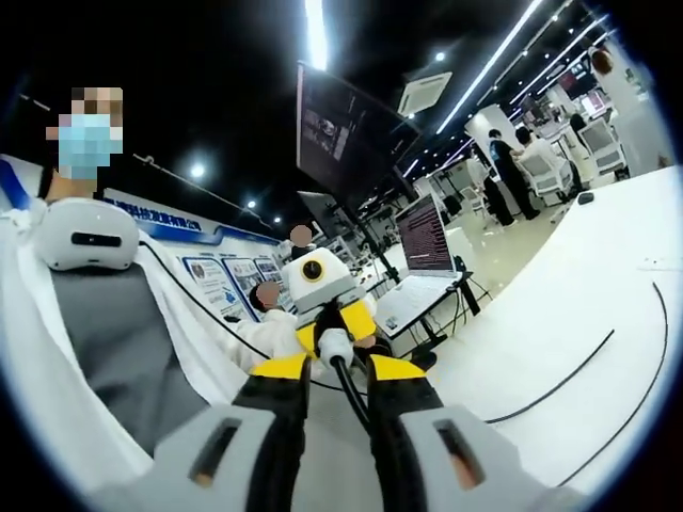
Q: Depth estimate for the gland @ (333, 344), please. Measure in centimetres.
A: Approximately 12.1 cm
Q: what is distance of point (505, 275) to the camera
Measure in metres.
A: Approximately 1.985 m
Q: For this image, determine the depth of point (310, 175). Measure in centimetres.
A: Approximately 97.3 cm
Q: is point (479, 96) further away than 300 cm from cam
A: Yes
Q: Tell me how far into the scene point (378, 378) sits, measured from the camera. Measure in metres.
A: Approximately 0.085 m
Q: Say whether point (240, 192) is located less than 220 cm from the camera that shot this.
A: No
